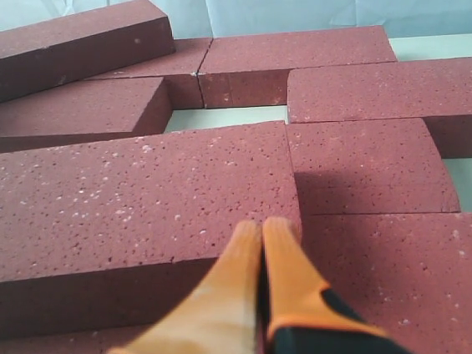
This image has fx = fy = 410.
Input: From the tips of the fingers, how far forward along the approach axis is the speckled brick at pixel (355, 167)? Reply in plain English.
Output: The approach-axis offset between the TCP and the speckled brick at pixel (355, 167) is 200 mm.
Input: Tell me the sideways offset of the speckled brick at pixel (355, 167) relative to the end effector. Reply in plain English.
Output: To line the gripper up with the speckled brick at pixel (355, 167), it needs to move 75 mm right.
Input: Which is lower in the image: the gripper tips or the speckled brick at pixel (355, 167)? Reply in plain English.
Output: In the image, the gripper tips appear lower than the speckled brick at pixel (355, 167).
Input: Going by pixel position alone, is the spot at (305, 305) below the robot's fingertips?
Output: Yes.
